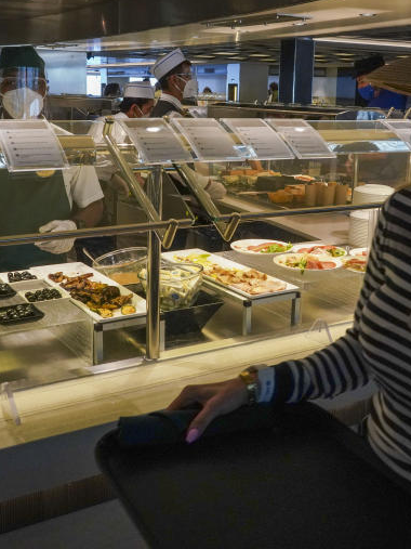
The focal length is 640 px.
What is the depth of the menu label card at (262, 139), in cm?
218.8
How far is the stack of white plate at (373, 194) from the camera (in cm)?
264.3
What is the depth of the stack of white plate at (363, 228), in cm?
287.7
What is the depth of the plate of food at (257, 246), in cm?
280.9
